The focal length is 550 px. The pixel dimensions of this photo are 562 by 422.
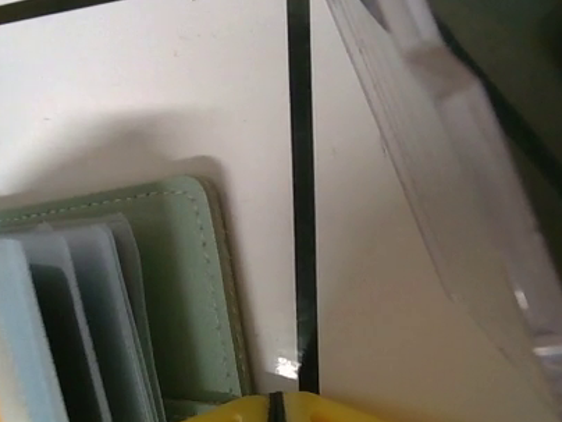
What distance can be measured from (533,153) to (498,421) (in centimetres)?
3.9

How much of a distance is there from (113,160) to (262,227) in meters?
0.04

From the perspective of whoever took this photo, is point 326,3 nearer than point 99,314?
Yes

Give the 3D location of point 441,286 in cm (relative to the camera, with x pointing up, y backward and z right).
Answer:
(-1.1, -8.1, 2.3)

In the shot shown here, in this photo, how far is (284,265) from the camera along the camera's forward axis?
0.09 meters

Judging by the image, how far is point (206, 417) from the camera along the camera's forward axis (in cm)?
8.0

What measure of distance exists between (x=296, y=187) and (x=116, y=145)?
40mm

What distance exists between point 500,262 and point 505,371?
1.7cm

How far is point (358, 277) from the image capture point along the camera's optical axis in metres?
0.09

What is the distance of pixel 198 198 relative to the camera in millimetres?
98

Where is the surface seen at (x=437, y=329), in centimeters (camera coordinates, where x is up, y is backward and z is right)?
(-1.8, -8.2, 2.3)

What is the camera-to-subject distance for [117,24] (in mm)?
102

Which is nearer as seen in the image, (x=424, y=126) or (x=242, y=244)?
(x=424, y=126)

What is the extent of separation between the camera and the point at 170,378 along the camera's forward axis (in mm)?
106

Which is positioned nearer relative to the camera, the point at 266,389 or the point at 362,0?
the point at 362,0

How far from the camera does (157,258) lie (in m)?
0.10

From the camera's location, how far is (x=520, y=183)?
0.07 m

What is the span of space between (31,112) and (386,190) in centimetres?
8.0

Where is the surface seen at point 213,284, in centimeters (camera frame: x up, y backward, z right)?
(-1.3, -9.9, -1.2)

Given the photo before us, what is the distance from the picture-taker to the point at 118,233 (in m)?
0.10

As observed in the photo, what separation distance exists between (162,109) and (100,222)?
2.4 centimetres
